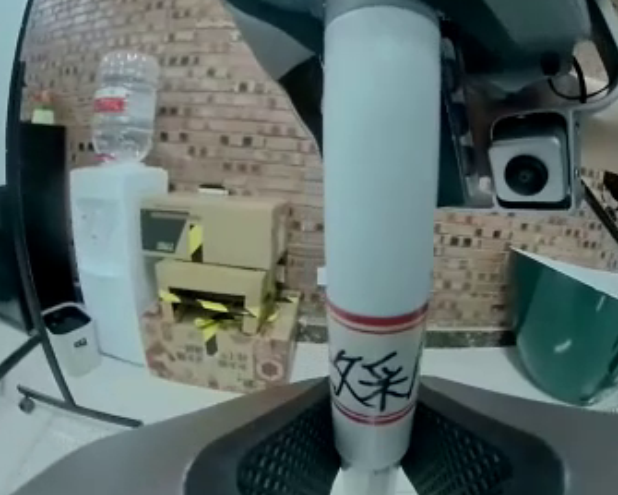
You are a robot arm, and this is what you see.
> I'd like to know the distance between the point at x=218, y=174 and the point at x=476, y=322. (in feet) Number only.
5.2
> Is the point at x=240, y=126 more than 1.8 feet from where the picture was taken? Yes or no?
Yes.
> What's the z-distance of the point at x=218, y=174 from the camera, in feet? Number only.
4.2
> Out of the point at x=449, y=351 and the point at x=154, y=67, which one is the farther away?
point at x=449, y=351
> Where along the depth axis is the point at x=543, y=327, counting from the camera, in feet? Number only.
3.1
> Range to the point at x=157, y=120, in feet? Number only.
4.0
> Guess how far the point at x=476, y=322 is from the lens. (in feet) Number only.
4.5
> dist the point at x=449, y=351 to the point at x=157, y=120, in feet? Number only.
6.4
